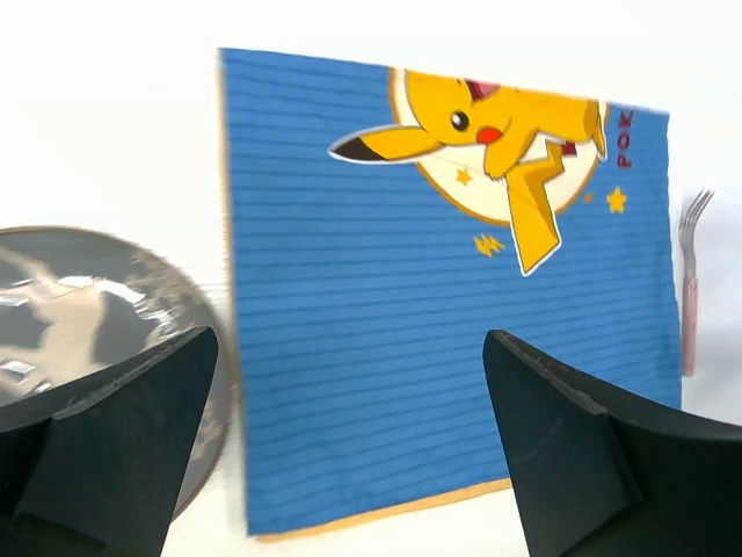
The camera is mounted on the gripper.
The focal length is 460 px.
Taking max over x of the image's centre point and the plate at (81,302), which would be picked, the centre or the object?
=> The centre.
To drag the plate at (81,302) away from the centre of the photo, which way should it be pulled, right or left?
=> Left.
